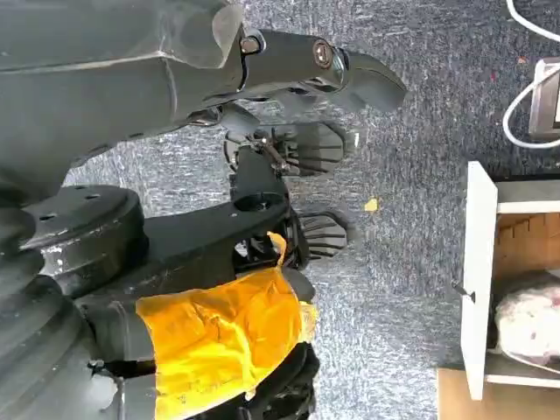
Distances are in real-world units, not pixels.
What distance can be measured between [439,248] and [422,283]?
0.287ft

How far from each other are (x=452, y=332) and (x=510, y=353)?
165 millimetres

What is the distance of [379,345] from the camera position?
85.1 centimetres

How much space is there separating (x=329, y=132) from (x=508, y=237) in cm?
37.0

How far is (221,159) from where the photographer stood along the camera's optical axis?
31.63 inches

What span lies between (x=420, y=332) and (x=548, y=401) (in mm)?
259

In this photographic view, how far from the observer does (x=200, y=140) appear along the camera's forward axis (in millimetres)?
802

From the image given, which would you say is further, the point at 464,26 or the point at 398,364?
the point at 398,364

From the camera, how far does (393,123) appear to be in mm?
654

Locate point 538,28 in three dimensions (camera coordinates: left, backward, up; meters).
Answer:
(-0.387, -0.532, 0.272)

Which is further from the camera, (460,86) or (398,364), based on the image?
(398,364)

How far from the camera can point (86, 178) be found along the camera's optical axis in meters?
0.916

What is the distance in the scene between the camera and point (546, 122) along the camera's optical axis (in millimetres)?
567

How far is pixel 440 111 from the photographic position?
2.039 feet

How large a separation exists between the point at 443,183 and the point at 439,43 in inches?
9.37

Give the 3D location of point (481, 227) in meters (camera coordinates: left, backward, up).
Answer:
(-0.328, -0.586, -0.028)

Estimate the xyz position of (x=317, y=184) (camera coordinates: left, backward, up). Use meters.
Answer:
(-0.074, -0.739, 0.051)

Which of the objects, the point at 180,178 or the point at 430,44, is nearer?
the point at 430,44

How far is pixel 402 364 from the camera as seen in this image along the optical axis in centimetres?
85.1

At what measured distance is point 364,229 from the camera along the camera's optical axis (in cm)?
74.9

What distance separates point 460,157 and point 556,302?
11.47 inches
